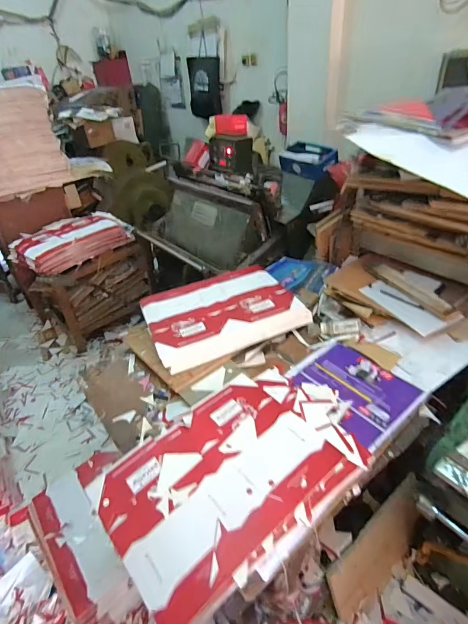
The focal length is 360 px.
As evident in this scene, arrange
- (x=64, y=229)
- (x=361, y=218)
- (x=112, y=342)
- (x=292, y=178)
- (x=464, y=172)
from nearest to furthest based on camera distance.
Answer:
(x=464, y=172) < (x=361, y=218) < (x=292, y=178) < (x=64, y=229) < (x=112, y=342)

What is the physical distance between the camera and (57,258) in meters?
2.07

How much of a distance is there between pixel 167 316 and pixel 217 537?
0.77m

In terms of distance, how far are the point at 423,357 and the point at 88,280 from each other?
197.2cm

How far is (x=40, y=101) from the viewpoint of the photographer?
218.5 cm

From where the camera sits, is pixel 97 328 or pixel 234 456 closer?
pixel 234 456

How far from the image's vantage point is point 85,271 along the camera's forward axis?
2.26 meters

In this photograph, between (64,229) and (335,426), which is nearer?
(335,426)

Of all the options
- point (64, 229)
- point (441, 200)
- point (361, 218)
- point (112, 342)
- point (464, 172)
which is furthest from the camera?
point (112, 342)

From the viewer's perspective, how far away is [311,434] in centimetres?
94.7

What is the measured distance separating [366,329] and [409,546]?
838 mm

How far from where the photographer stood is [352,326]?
1263 millimetres

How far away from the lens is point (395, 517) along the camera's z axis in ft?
4.10

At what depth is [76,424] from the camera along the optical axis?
79.45 inches

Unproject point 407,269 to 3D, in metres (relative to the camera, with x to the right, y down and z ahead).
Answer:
(0.662, -0.159, 1.384)

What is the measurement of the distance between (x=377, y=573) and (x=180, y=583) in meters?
0.88

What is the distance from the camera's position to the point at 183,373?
3.798 feet

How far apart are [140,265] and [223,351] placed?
1546 mm

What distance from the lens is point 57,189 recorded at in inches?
96.62

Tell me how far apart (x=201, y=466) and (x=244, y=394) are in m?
0.26

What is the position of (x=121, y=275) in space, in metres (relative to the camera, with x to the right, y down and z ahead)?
(-0.793, -0.250, 2.473)

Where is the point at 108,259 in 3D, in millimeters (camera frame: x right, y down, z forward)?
(-826, -340, 2322)

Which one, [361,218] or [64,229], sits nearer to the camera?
[361,218]
